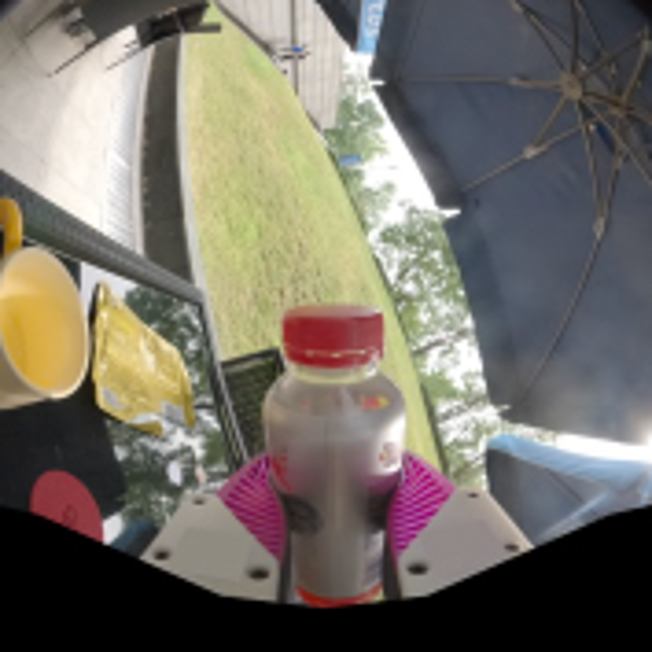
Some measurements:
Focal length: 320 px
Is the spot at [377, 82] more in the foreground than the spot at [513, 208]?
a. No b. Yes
a. No
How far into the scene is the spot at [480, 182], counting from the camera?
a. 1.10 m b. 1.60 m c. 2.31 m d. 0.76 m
b. 1.60 m
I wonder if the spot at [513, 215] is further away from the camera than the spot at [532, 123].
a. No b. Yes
b. Yes
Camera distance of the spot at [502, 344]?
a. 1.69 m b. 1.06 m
a. 1.69 m
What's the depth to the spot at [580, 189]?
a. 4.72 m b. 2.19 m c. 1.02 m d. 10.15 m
c. 1.02 m
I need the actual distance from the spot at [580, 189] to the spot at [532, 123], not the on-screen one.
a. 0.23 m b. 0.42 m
b. 0.42 m
